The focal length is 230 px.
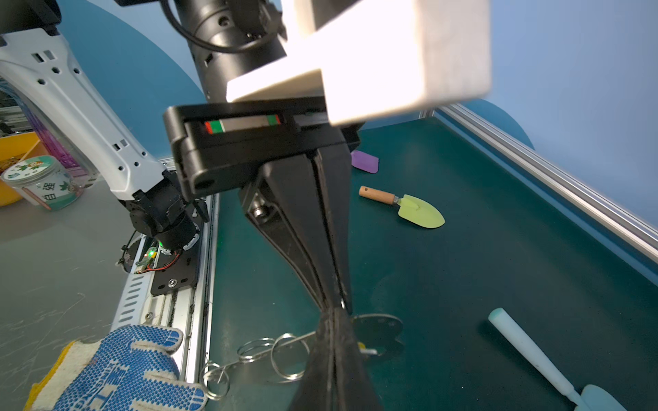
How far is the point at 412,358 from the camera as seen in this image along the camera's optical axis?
0.320 meters

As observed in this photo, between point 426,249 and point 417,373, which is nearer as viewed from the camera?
point 417,373

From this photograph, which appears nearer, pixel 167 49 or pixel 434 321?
pixel 434 321

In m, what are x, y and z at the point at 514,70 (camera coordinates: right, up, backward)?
(0.436, 0.260, -0.549)

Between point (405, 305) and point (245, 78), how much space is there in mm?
389

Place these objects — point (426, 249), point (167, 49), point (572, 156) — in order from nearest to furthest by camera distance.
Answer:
point (426, 249), point (572, 156), point (167, 49)

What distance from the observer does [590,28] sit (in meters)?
0.415

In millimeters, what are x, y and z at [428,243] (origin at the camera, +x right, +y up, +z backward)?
(192, -102, -452)

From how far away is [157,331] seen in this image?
34.1 cm

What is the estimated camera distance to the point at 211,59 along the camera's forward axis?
123 millimetres

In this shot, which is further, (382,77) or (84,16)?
(84,16)

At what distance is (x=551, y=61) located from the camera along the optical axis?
0.479 metres

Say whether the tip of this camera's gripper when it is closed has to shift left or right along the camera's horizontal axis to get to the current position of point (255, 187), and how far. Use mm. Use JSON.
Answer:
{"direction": "left", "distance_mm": 34}

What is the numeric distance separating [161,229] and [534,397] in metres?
0.573

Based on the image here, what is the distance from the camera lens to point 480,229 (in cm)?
47.1

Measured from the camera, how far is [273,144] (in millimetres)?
94

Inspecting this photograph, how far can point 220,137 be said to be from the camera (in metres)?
0.085

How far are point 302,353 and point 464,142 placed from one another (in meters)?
0.670

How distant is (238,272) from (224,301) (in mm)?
48

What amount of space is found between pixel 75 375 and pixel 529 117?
0.914 meters

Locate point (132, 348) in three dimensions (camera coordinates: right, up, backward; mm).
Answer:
(-277, -212, -323)

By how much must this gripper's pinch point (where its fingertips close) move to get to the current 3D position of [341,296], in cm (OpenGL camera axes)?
(0.6, 0.1, -1.6)

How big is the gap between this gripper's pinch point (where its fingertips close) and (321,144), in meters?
0.070

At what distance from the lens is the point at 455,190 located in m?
0.551

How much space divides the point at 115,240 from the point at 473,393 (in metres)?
0.654

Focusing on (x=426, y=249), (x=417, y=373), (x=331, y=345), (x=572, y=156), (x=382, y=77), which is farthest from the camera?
(x=572, y=156)

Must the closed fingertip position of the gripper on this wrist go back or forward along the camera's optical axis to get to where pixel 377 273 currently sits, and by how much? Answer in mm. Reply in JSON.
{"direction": "forward", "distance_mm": 315}
